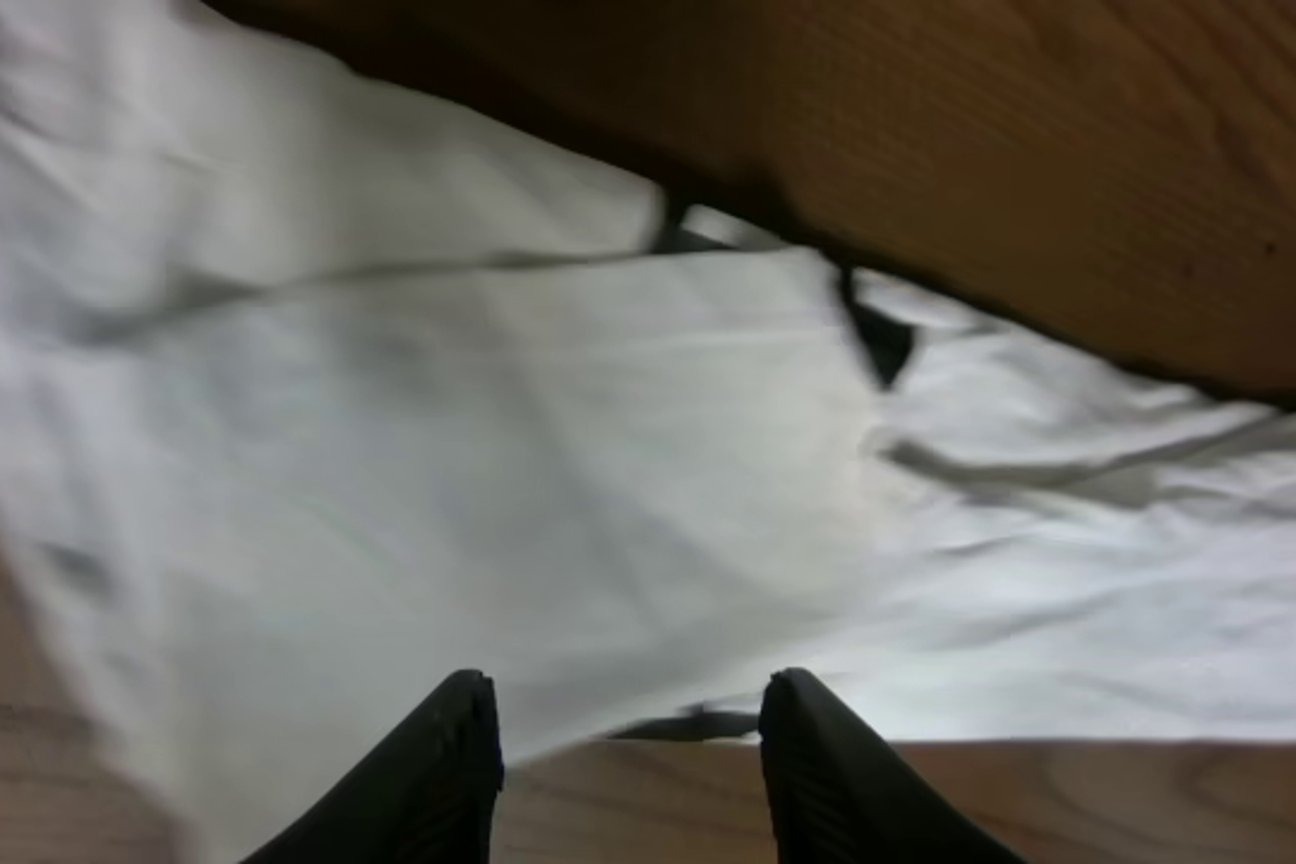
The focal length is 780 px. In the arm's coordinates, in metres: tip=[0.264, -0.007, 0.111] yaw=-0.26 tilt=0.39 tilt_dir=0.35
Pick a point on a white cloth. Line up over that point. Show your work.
White cloth: at (382, 440)
Spot straight below the gripper: (483, 454)
Offset right in the picture ≈ -0.025 m
Offset up in the picture ≈ 0.005 m
Picture right, in the arm's axes = (cos(yaw), sin(yaw)) = (cos(-0.26), sin(-0.26)) = (0.966, -0.257)
Picture up, in the arm's axes = (-sin(yaw), cos(yaw)) = (0.257, 0.966)
Move = offset right × picture right + offset up × picture up = -0.025 × (0.966, -0.257) + 0.005 × (0.257, 0.966) = (-0.023, 0.011) m
Target = tip + move = (0.264, -0.007) + (-0.023, 0.011) = (0.241, 0.004) m
Length of the move = √((-0.023)² + 0.011²) = 0.025 m
Lined up before moving (within 0.02 m)? 0.025 ≥ 0.02, so no
